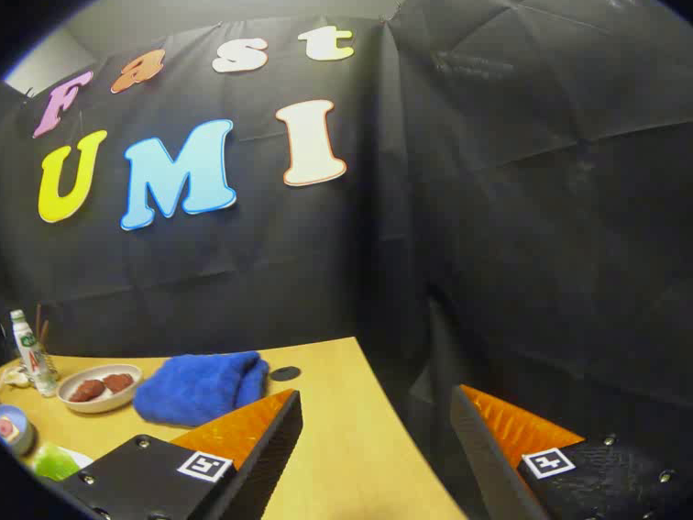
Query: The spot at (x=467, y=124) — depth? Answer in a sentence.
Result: It's roughly 537mm from the lens.
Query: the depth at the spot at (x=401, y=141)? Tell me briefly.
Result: Depth: 673mm.
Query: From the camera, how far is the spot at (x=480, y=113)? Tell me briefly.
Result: About 506mm from the camera.
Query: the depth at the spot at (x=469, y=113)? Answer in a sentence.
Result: The camera is 521mm from the spot at (x=469, y=113).
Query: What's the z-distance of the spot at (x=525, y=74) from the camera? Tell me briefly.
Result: Approximately 397mm.
